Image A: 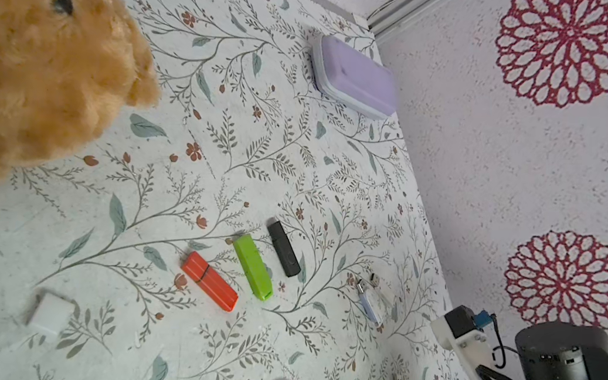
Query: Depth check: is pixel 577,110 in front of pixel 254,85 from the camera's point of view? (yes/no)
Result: no
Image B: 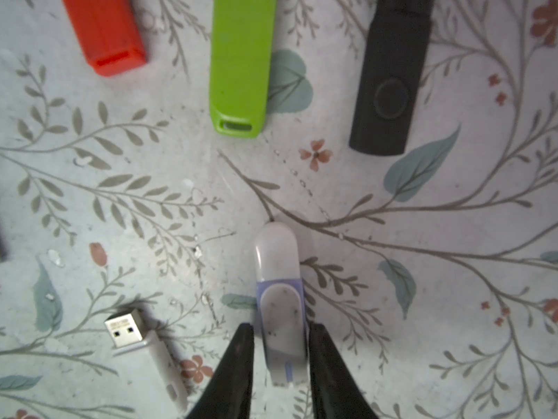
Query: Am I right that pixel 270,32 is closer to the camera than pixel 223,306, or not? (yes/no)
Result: yes
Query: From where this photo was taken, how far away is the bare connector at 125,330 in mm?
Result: 96 mm
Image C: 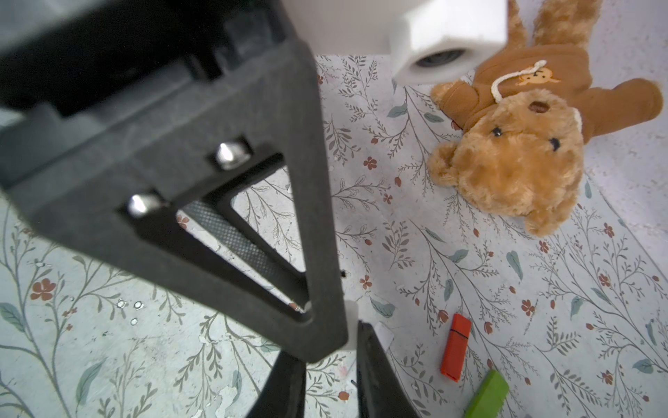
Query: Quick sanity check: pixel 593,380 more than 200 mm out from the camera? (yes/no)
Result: yes
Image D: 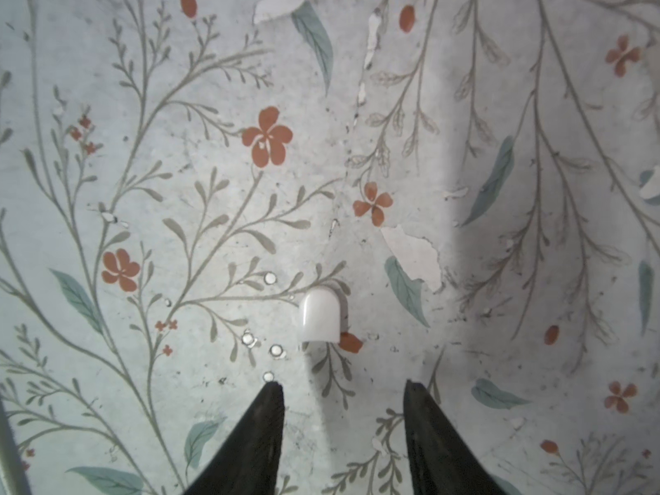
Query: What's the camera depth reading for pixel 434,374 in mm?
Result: 116 mm
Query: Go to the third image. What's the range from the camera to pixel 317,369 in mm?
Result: 205 mm
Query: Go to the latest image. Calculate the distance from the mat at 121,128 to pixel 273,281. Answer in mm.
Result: 78 mm
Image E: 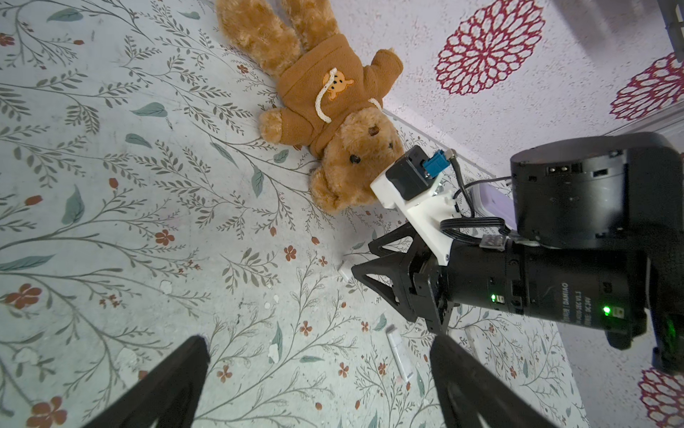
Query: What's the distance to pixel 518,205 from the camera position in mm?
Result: 173 mm
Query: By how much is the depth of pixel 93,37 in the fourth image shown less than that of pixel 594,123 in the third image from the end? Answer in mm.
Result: 152 mm
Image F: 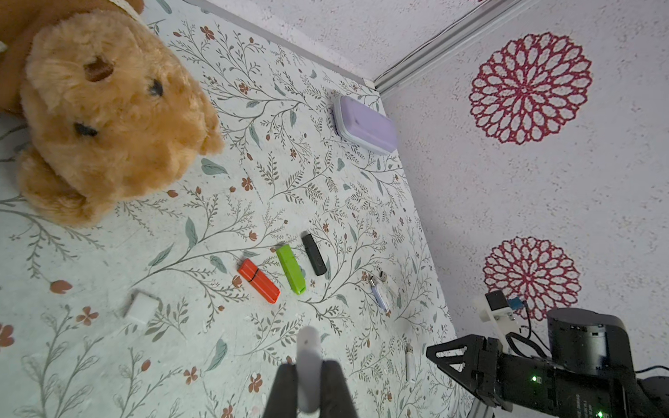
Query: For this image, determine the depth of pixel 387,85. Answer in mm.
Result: 785 mm
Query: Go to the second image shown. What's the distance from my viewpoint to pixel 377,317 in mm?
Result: 103 mm
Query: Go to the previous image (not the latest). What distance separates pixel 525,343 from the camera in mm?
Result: 470 mm
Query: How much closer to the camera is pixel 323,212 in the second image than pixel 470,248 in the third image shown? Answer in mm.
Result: 184 mm
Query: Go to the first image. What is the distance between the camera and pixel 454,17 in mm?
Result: 766 mm
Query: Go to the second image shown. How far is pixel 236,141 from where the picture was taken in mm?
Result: 85 mm
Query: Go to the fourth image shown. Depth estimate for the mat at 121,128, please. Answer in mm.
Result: 108 mm
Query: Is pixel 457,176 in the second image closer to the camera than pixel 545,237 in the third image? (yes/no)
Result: yes
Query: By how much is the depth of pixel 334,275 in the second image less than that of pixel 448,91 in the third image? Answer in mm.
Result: 211 mm
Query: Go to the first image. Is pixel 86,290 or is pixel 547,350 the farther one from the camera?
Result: pixel 547,350
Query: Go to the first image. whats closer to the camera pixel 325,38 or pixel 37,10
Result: pixel 37,10
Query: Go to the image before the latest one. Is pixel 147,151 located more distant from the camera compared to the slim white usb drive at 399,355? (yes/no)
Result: no
